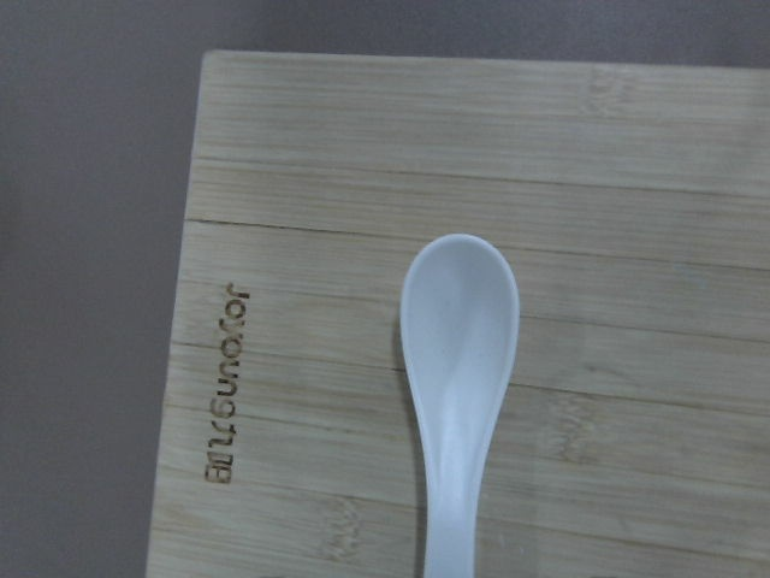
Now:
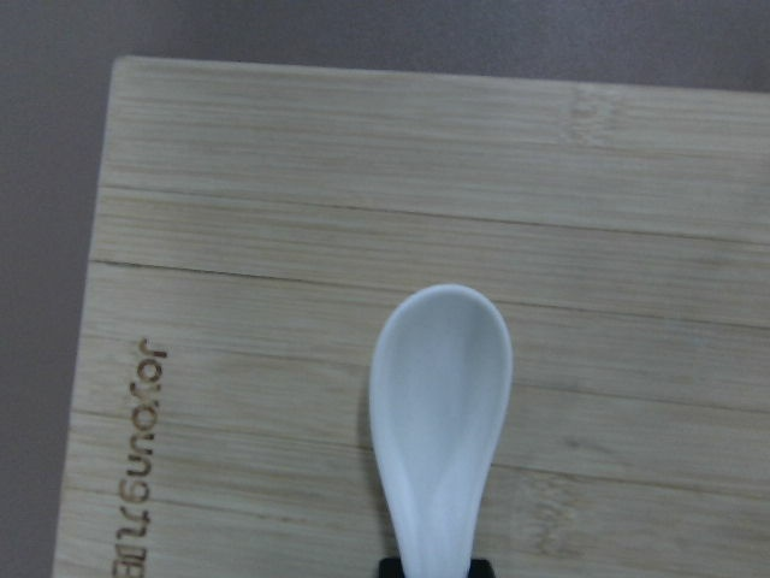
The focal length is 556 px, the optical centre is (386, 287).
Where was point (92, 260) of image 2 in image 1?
[187, 219]
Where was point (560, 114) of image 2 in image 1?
[580, 90]
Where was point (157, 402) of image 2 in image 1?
[241, 335]
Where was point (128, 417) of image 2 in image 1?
[217, 347]
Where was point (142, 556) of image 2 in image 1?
[229, 462]
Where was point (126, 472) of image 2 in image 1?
[216, 393]
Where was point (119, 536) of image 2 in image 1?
[211, 445]
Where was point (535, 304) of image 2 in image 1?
[559, 250]
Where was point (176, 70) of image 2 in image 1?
[256, 60]
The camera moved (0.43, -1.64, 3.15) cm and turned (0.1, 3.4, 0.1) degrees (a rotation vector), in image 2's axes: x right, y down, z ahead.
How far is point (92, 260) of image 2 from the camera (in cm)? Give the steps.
Same point in image 1: (187, 219)
Lens distortion: small
With the camera's turn undone = (187, 219) rotated by (-0.1, -3.4, -0.1) degrees = (149, 219)
Parallax in x = 149 - 92 = 57 px
Pixels from centre = 149 - 386 = -237 px
Depth = (focal length * move right - pixels from centre * move ahead) / parallax = (556 * 0.43 - (-237) * 3.15) / 57 = (239.08 - (-746.55)) / 57 = 985.63 / 57 = 17.3 cm
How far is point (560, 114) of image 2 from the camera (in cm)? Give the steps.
Same point in image 1: (580, 90)
Lens distortion: small
With the camera's turn undone = (580, 90) rotated by (-0.1, -3.4, -0.1) degrees = (543, 94)
Parallax in y = 94 - 114 = -20 px
Pixels from centre = 94 - 287 = -193 px
Depth = (focal length * move down - pixels from centre * move ahead) / parallax = (556 * (-1.64) - (-193) * 3.15) / (-20) = (-911.84 - (-607.95)) / (-20) = -303.89 / (-20) = 15.2 cm
